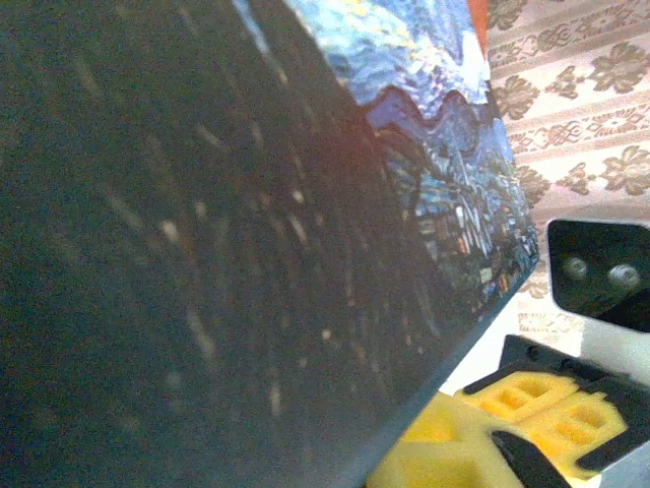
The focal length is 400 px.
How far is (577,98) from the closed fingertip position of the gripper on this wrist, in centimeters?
64.0

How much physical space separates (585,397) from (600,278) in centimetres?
4.6

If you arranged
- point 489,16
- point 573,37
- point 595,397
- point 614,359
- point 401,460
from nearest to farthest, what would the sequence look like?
point 401,460 < point 595,397 < point 614,359 < point 573,37 < point 489,16

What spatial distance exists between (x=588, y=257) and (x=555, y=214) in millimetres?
503

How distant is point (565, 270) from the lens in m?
0.16

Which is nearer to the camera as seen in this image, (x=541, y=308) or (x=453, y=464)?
(x=453, y=464)

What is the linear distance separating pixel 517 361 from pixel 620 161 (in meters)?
0.53

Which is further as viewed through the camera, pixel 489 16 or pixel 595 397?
pixel 489 16

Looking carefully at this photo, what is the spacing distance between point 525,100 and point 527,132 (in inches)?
1.97

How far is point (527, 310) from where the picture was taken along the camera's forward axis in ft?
2.00

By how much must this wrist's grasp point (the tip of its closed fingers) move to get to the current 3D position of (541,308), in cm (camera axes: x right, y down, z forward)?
(32.4, 6.3, 50.6)

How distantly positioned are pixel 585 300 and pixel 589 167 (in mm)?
506

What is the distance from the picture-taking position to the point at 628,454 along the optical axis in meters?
0.11

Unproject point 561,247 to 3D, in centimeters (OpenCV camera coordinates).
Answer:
(9.5, 0.1, 16.0)

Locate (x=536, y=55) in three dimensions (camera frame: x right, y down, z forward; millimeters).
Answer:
(314, -285, 590)

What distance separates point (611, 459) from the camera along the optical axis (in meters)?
0.11

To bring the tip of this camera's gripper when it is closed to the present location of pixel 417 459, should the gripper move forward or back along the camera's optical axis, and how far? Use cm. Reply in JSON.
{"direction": "back", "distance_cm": 3.5}

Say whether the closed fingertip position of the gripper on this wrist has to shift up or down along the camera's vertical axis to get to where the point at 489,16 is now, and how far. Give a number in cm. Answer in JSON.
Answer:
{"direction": "up", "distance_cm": 39.7}

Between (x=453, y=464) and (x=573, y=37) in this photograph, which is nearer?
(x=453, y=464)

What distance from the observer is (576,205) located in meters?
0.57

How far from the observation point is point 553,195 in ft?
1.94

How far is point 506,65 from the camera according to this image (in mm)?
614

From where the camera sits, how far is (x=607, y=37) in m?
0.54

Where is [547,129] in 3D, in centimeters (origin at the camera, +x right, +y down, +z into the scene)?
(32.9, -17.2, 58.9)

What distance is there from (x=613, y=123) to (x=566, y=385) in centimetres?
55.5

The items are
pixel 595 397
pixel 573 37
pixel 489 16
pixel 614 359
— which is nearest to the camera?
pixel 595 397

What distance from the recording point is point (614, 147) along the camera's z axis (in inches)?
21.45
